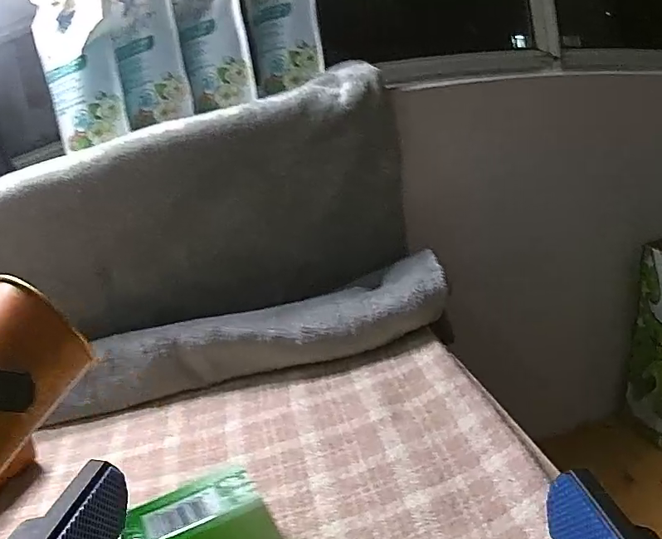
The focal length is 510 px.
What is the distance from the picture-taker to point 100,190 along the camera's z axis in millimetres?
357

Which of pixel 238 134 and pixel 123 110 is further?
pixel 123 110

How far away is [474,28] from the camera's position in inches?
44.36

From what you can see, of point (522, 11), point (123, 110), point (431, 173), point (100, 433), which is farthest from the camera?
point (522, 11)

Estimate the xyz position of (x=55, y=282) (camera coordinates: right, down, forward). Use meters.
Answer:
(-0.221, 0.006, 0.369)

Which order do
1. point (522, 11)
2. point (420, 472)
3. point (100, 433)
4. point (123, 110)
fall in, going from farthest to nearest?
point (522, 11) → point (123, 110) → point (100, 433) → point (420, 472)

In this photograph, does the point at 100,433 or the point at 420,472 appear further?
the point at 100,433

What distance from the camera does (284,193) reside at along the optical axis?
389mm

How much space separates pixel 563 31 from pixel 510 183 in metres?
1.015

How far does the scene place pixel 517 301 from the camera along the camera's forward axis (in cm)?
46.9

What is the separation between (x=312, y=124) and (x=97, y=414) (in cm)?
27.7

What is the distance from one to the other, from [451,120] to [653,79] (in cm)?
24.2

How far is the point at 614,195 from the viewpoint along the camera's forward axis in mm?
454

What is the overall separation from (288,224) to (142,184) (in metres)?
0.117

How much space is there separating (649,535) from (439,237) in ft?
1.208

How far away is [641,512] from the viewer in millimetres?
421

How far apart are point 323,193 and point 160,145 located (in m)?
0.130

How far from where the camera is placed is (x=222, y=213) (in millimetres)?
383

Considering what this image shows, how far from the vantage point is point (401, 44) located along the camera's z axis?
1.110m

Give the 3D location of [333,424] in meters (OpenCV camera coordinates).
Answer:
(0.002, 0.097, 0.309)

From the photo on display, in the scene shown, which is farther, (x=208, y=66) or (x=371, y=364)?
(x=208, y=66)

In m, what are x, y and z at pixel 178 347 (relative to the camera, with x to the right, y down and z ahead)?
(-0.111, 0.055, 0.357)

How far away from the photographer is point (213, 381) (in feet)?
1.208
